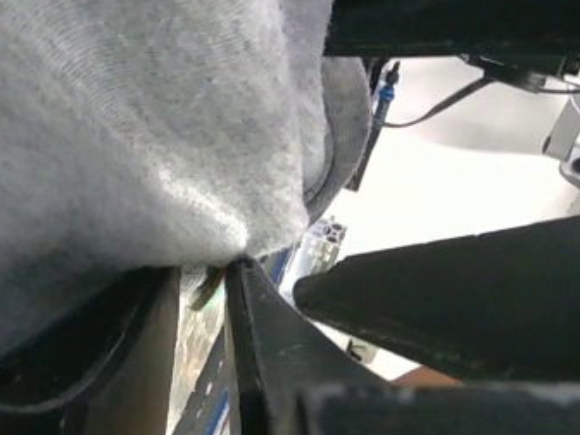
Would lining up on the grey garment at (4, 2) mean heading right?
no

